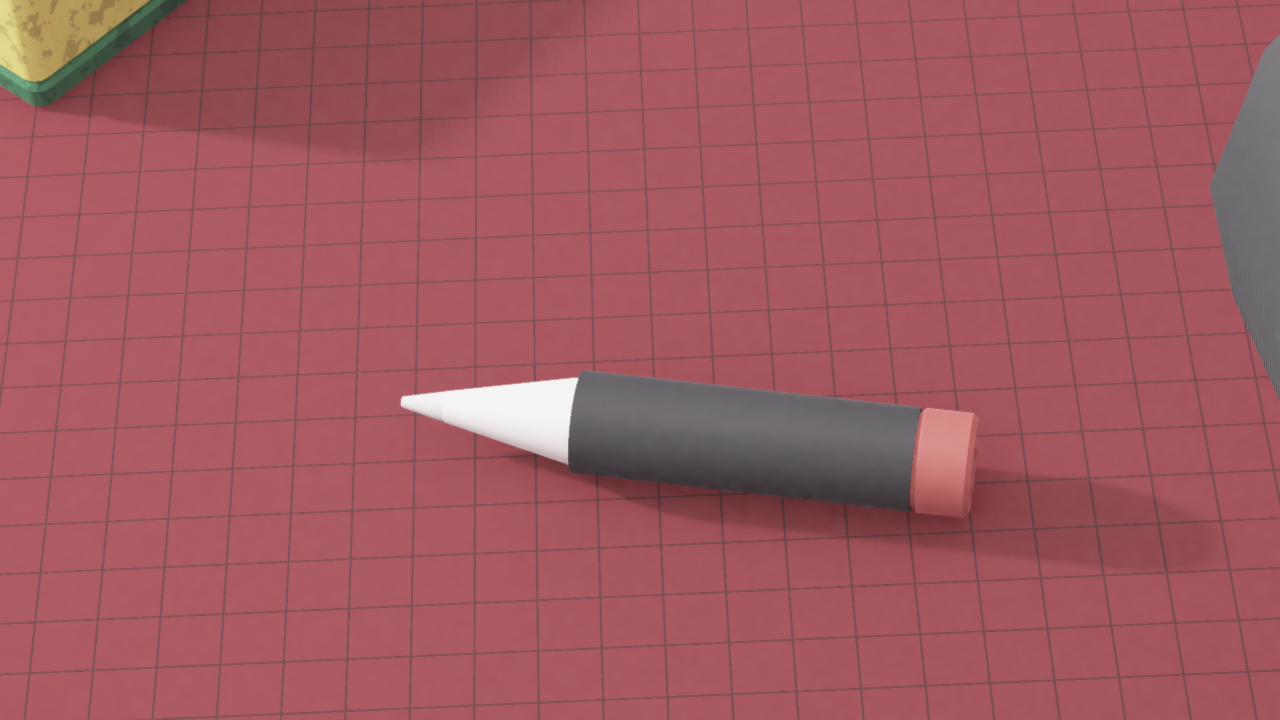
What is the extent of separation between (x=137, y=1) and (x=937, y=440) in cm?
20.0

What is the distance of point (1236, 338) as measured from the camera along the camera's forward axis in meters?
0.642

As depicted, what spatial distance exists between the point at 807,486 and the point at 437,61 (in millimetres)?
141

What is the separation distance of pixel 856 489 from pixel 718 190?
88mm

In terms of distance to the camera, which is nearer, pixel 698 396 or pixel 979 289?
pixel 698 396

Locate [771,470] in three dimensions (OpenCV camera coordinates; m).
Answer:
(0.023, 0.019, 0.609)

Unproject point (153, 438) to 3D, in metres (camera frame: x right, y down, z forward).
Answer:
(-0.089, 0.014, 0.635)

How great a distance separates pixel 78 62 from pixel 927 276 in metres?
0.177

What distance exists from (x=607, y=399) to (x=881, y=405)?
49mm

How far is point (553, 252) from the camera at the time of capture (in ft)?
2.174

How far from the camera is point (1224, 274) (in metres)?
0.653

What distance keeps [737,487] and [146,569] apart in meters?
0.106

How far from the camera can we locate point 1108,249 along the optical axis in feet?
2.159

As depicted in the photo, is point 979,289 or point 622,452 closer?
point 622,452

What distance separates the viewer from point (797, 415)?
609 mm

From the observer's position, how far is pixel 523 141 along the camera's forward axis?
68.3 centimetres

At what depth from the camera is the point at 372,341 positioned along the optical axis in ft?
2.129

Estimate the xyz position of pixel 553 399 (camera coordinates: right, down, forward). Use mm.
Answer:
(-15, 7, 616)

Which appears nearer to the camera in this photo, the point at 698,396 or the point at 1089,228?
the point at 698,396

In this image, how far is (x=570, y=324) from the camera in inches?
25.59

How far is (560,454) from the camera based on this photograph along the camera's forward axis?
61.7 cm
